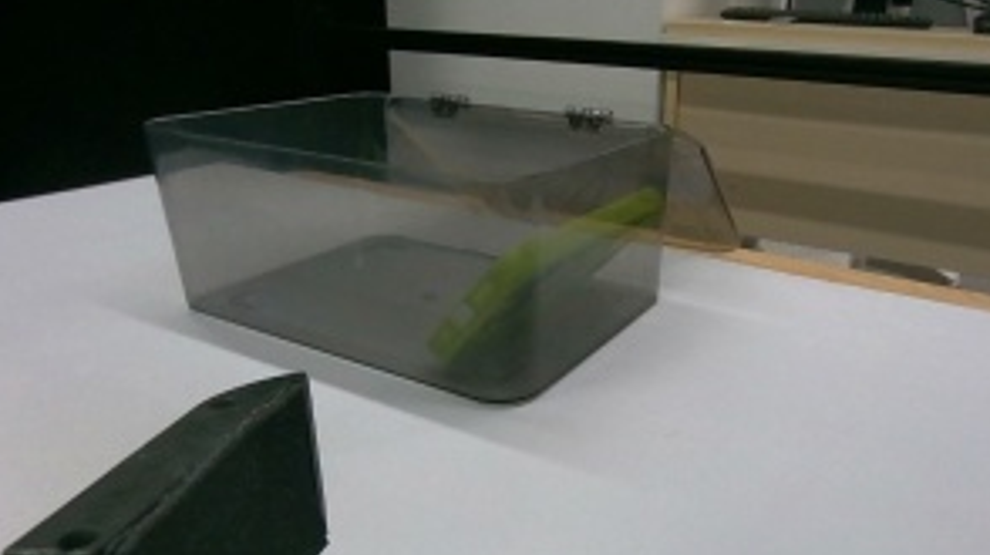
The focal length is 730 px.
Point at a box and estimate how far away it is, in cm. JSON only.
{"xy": [422, 233], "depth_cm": 29.4}
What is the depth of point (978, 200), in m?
1.331
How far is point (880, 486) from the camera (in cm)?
26.6
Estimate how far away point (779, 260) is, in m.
0.565
